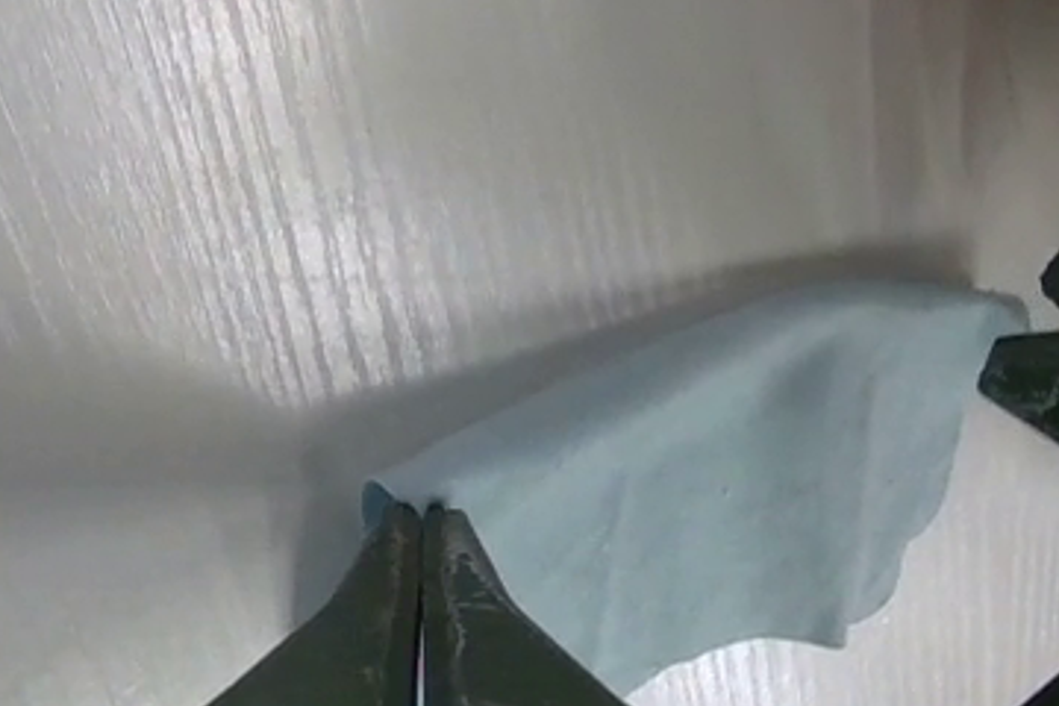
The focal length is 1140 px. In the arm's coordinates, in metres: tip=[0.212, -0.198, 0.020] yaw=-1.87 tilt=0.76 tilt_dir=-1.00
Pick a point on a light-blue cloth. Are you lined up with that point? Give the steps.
Light-blue cloth: at (725, 486)
Where the gripper would land if it went straight down: (374, 498)
Error right in the image ≈ 0.068 m
Error up in the image ≈ -0.015 m
Image right, in the arm's axes = (cos(yaw), sin(yaw)) = (cos(-1.87), sin(-1.87)) = (-0.295, -0.956)
Image up, in the arm's axes = (-sin(yaw), cos(yaw)) = (0.956, -0.295)
Move = error right × image right + error up × image up = 0.068 × (-0.295, -0.956) + (-0.015) × (0.956, -0.295) = (-0.034, -0.061) m
Goal = tip + move = (0.212, -0.198) + (-0.034, -0.061) = (0.178, -0.259) m
Distance to move = √((-0.034)² + (-0.061)²) = 0.070 m
Lined up (within 0.02 m)? 0.070 ≥ 0.02, so no
